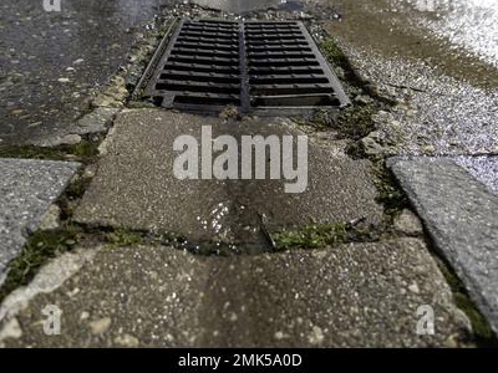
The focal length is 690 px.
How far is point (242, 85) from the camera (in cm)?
134.0
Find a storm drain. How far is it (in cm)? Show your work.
Pixel: (242, 70)
Endpoints: (150, 65), (334, 75)
Size in pixels = sqrt((334 - 150)**2 + (75 - 65)**2) = 184 px
True size ~ 38.0 cm
Depth = focal length * true size / size in pixels = 690 * 38.0 / 184 = 142.5 cm
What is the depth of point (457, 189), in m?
1.026
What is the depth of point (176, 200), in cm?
100.5
